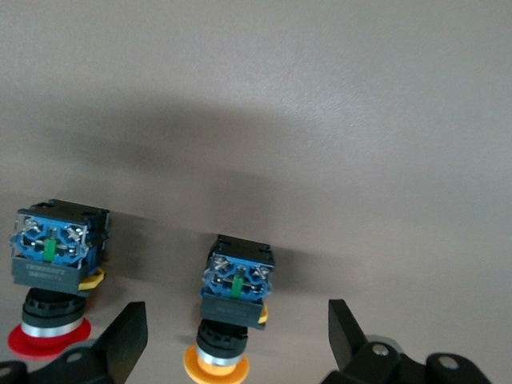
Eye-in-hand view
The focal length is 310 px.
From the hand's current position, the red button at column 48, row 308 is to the left.
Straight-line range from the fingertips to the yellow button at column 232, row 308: 0.7 centimetres.
